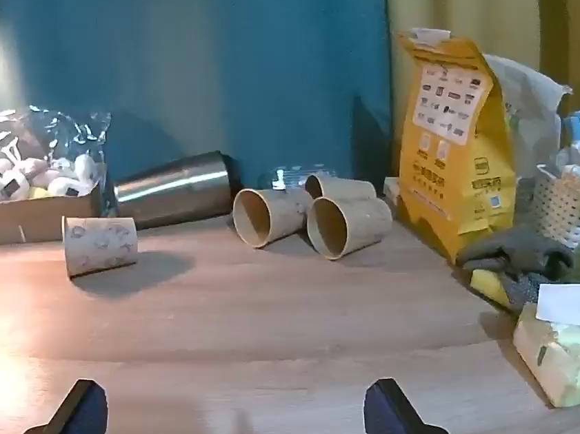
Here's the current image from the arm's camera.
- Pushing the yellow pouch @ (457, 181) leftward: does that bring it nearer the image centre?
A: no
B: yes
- B
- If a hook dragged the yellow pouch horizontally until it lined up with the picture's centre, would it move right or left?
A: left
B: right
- A
